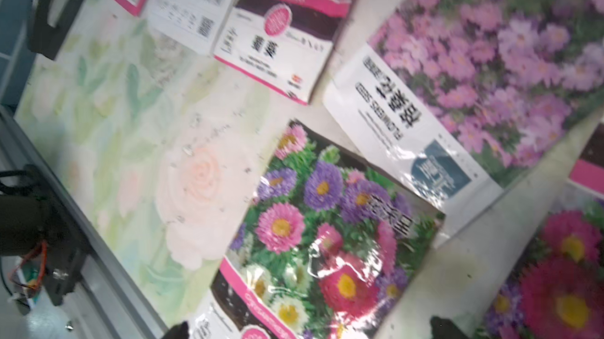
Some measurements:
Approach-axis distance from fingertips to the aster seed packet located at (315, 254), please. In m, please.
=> 0.081 metres
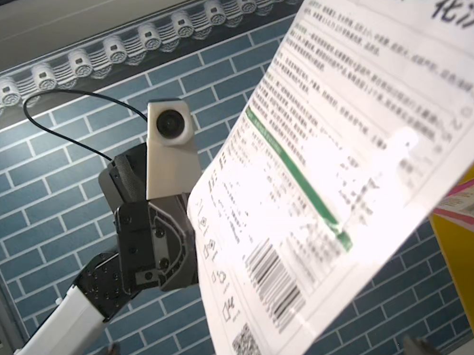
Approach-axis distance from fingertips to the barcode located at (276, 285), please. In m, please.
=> 0.026 metres
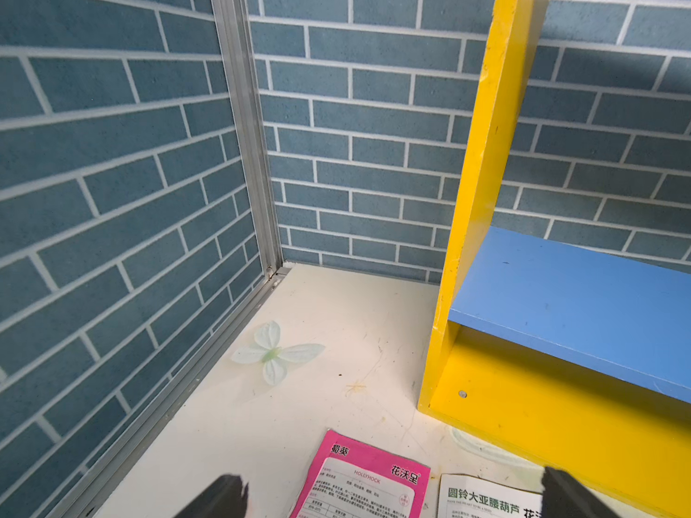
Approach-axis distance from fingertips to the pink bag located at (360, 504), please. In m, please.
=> 0.111 metres
